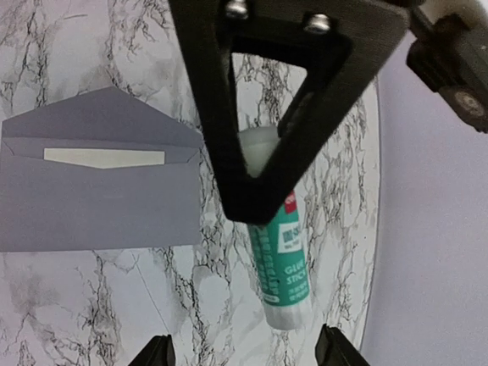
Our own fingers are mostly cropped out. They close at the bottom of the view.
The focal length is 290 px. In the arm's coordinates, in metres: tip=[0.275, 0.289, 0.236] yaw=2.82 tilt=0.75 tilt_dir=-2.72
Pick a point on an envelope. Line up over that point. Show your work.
Envelope: pixel (100, 207)
Going straight down, the gripper lands at: (114, 257)
Offset right in the picture ≈ -0.014 m
Offset up in the picture ≈ 0.050 m
Picture right, in the arm's axes = (cos(yaw), sin(yaw)) = (cos(2.82), sin(2.82)) = (-0.949, 0.316)
Picture up, in the arm's axes = (-sin(yaw), cos(yaw)) = (-0.316, -0.949)
Move = offset right × picture right + offset up × picture up = -0.014 × (-0.949, 0.316) + 0.050 × (-0.316, -0.949) = (-0.003, -0.052) m
Target = tip + move = (0.275, 0.289) + (-0.003, -0.052) = (0.272, 0.237) m
Length of the move = √((-0.003)² + (-0.052)²) = 0.052 m
Lined up before the move (within 0.02 m)? 0.052 ≥ 0.02, so no
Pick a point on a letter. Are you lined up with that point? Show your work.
Letter: pixel (104, 158)
Going straight down, the gripper lands at: (114, 257)
Offset right in the picture ≈ -0.010 m
Offset up in the picture ≈ 0.101 m
Picture right, in the arm's axes = (cos(yaw), sin(yaw)) = (cos(2.82), sin(2.82)) = (-0.949, 0.316)
Picture up, in the arm's axes = (-sin(yaw), cos(yaw)) = (-0.316, -0.949)
Move = offset right × picture right + offset up × picture up = -0.010 × (-0.949, 0.316) + 0.101 × (-0.316, -0.949) = (-0.022, -0.099) m
Target = tip + move = (0.275, 0.289) + (-0.022, -0.099) = (0.253, 0.190) m
Length of the move = √((-0.022)² + (-0.099)²) = 0.101 m
Lined up (within 0.02 m)? 0.101 ≥ 0.02, so no
